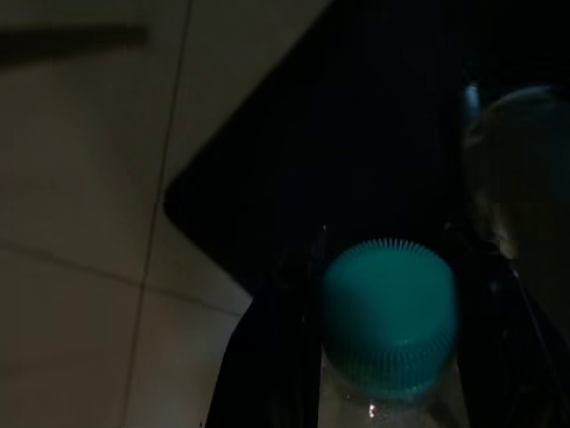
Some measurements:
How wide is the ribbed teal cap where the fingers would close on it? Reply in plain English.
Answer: To grasp the ribbed teal cap, the gripper must open about 2.4 centimetres.
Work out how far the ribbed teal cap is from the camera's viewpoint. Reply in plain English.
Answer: The distance from the camera to the ribbed teal cap is 8.6 centimetres.
